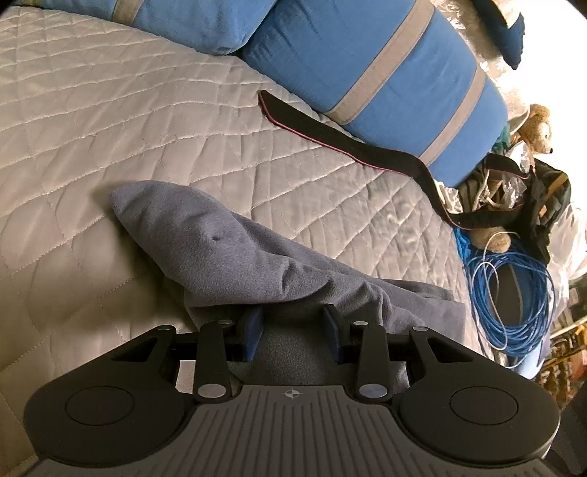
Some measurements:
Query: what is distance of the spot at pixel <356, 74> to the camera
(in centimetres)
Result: around 36.4 centimetres
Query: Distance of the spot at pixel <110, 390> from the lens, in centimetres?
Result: around 5.3 centimetres
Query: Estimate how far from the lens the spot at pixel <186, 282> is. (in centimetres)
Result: around 12.0 centimetres
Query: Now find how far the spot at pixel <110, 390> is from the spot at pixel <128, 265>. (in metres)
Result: around 0.109 metres
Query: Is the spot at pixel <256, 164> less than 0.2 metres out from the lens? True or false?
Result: false
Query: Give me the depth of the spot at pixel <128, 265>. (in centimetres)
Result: around 14.5 centimetres
